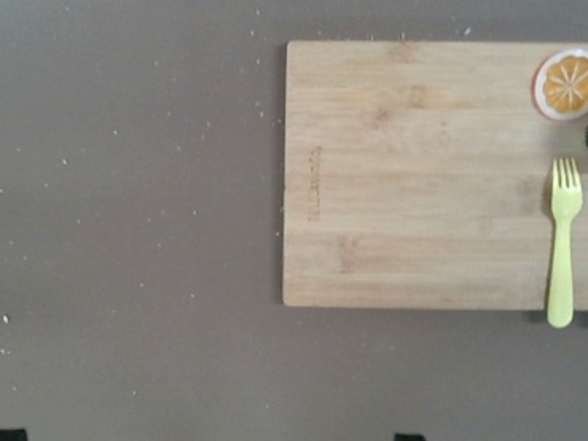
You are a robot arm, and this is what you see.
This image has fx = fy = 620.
1. Identify whichever of the spot at x=309, y=411 and the spot at x=341, y=129 lies farther from the camera.
The spot at x=309, y=411 lies farther out.
2. In the actual world, the spot at x=341, y=129 is how far from the spot at x=252, y=290?
They're about 17.4 cm apart.
3. how far away is the spot at x=303, y=134 from the spot at x=274, y=174
I'd say 4.8 cm.
4. How far into the scene is the spot at x=502, y=2, counting from the camera?
Looks like 51.5 cm.
5. Distance of the spot at x=254, y=19 from camera < 30 cm? Answer yes or no.
no
